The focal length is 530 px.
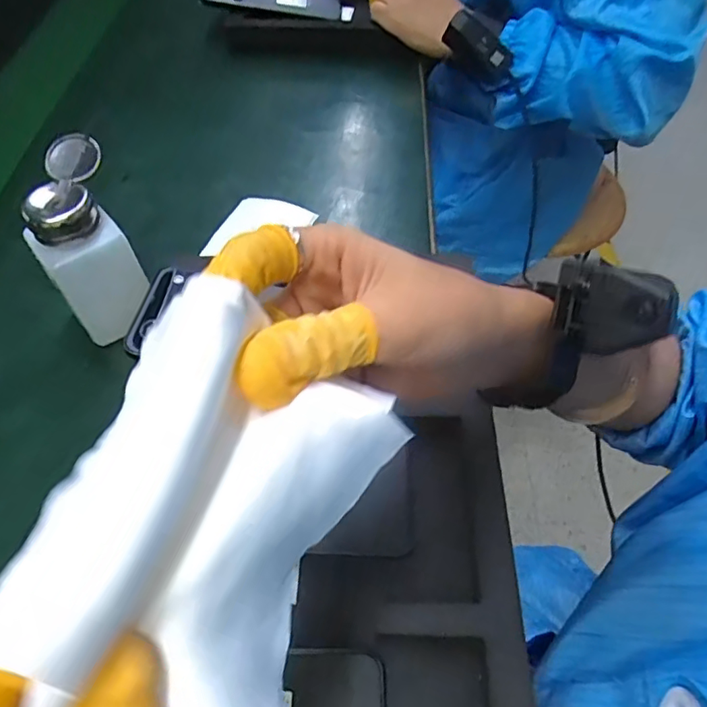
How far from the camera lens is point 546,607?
370 mm

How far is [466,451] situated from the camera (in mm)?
288

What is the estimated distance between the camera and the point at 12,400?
36.1 cm

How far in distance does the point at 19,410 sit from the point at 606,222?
3.027 feet

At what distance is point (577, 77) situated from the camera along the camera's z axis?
0.53m

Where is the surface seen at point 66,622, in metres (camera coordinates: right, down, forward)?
(-0.050, 0.047, 0.092)

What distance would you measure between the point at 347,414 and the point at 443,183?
2.312 feet

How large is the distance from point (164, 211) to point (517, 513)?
949mm

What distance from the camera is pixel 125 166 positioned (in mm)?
517

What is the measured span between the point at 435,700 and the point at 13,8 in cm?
175.7

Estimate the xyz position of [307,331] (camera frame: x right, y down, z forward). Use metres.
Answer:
(-0.014, -0.007, 0.160)

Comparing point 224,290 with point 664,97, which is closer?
point 224,290

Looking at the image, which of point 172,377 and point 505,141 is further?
point 505,141

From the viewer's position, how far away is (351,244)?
185mm

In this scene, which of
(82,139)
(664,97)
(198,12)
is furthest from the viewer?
(198,12)

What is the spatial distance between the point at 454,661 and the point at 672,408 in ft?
0.59

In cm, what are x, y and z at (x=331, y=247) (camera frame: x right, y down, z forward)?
(-0.8, -3.6, 18.2)

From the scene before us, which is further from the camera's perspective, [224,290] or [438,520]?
[438,520]

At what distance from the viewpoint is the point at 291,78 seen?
0.64 meters

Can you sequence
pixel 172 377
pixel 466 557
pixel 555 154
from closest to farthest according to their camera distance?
pixel 172 377
pixel 466 557
pixel 555 154

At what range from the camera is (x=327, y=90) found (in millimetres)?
601

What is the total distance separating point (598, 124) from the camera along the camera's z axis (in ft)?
1.85

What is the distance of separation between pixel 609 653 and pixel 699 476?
0.11 m
